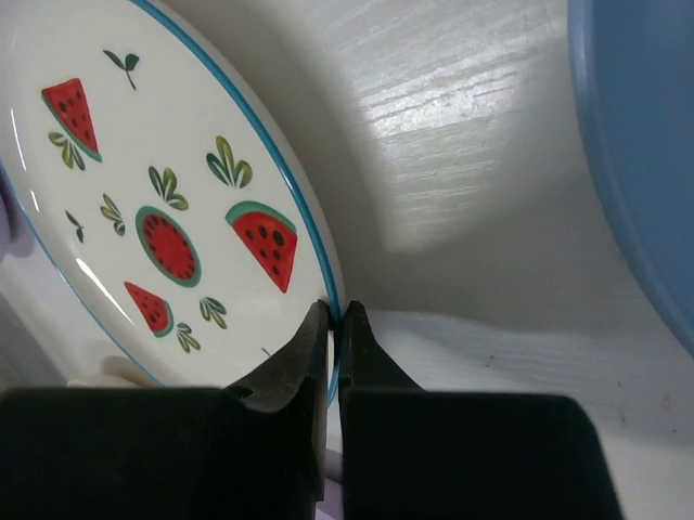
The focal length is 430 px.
Prompt: which of the surface at (157, 297) and the surface at (596, 288) does the camera see from farther away
[1] the surface at (596, 288)
[2] the surface at (157, 297)
Response: [2]

Prompt: From the surface at (235, 235), how far is the surface at (183, 376)?
[1] 295 millimeters
[2] 138 millimeters
Response: [2]

Prompt: So which is further, the surface at (183, 376) or the surface at (537, 36)?
[1] the surface at (537, 36)
[2] the surface at (183, 376)
Response: [2]

Prompt: distance the surface at (596, 288) and the surface at (537, 36)
[1] 59 millimeters
[2] 31 millimeters
Response: [1]

Prompt: How much farther from the camera is the surface at (130, 363) than the surface at (235, 235)?
[1] 63 millimeters
[2] 100 millimeters
[3] 158 millimeters
[4] 40 millimeters
Response: [3]

